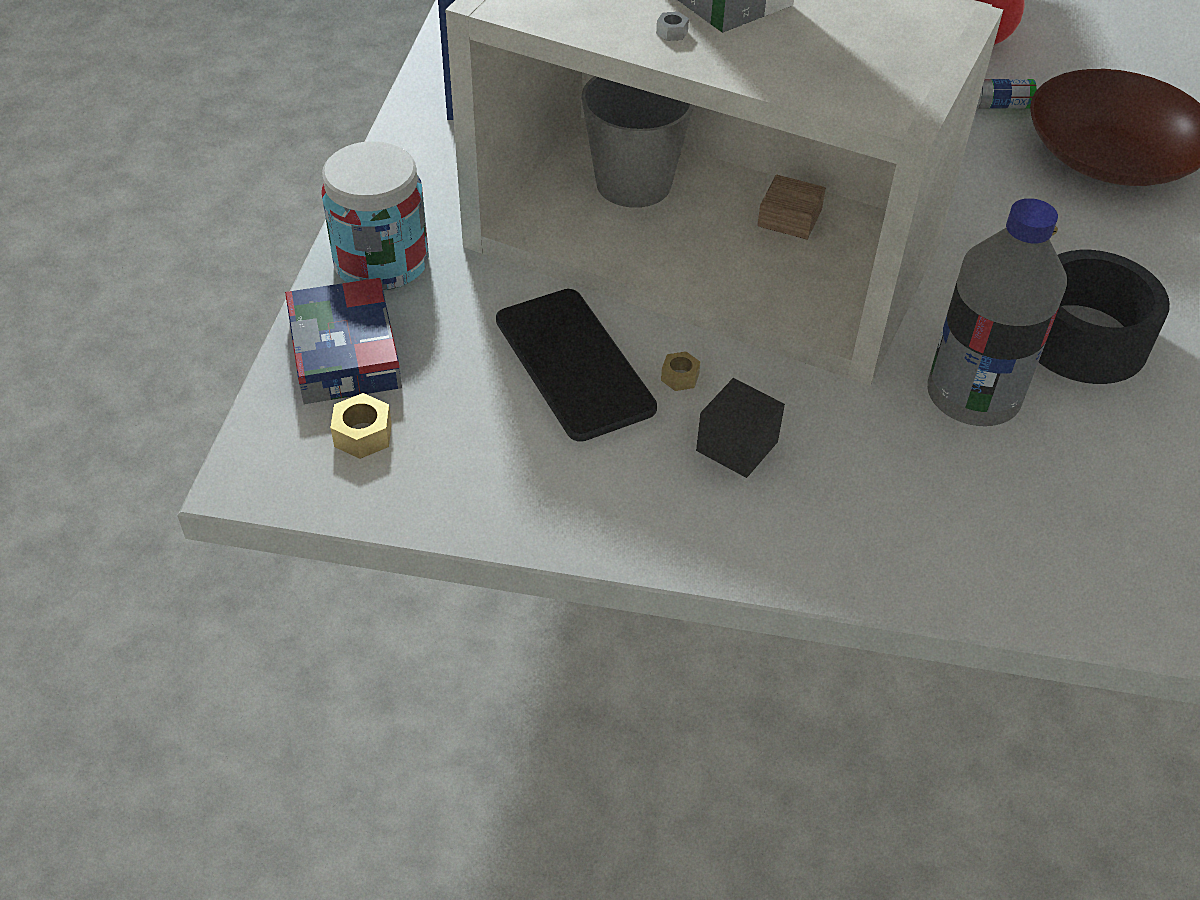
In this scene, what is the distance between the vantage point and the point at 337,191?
984mm

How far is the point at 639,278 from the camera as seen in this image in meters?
1.040

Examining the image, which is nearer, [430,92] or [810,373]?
[810,373]

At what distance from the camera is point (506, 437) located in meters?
0.952

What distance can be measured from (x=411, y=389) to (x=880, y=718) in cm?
96.8

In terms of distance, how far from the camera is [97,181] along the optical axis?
2.405 m

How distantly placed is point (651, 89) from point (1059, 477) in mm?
391

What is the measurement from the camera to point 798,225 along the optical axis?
1.067 metres

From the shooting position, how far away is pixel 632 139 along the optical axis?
3.389 ft

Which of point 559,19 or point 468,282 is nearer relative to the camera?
point 559,19

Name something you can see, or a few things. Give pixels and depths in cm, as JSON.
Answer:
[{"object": "nut", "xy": [672, 26], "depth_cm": 90.1}, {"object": "box", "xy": [342, 341], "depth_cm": 97.2}]

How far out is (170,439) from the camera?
2.003 m

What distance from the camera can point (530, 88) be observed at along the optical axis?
1.058 m

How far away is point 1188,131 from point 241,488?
34.16 inches

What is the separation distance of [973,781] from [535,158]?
0.996 meters

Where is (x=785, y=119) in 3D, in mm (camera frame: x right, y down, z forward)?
(120, -214, 866)

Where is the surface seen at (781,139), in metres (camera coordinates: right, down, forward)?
(0.149, -0.255, 1.101)

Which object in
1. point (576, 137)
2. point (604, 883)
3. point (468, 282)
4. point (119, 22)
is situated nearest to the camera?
point (468, 282)
